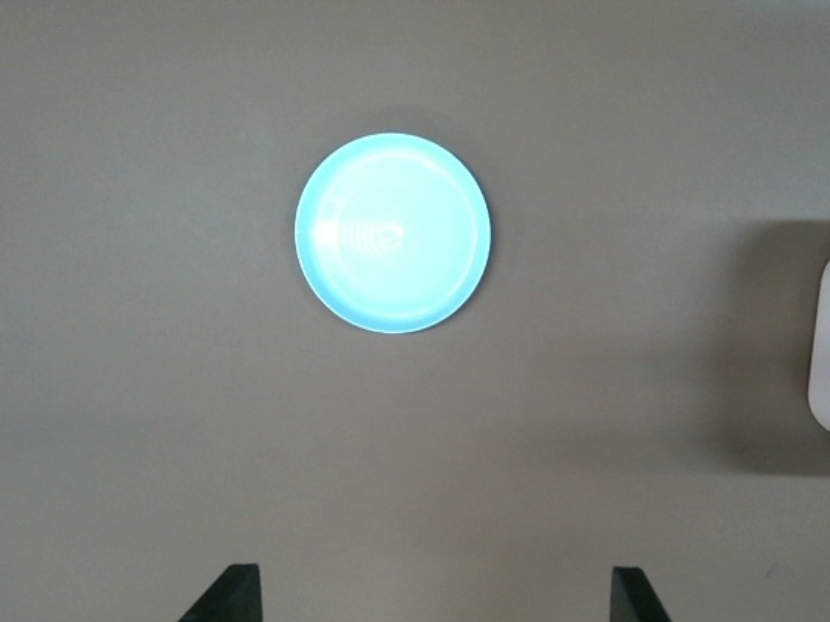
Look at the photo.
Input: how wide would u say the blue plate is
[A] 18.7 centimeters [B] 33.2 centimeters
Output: A
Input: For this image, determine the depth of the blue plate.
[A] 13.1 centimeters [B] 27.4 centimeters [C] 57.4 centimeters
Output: C
